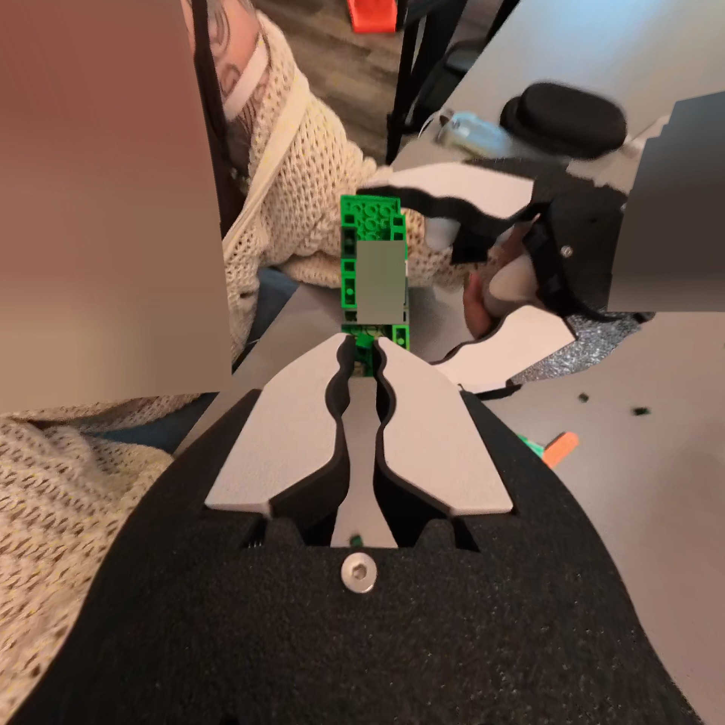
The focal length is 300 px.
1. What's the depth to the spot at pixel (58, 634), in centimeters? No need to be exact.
16 centimeters
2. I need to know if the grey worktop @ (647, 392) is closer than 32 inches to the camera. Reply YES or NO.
YES
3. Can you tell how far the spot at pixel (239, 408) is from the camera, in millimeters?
87 millimeters
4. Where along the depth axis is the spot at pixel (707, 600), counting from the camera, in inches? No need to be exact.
11 inches
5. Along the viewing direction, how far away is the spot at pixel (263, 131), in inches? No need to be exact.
10 inches
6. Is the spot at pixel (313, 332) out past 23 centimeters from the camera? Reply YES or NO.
YES
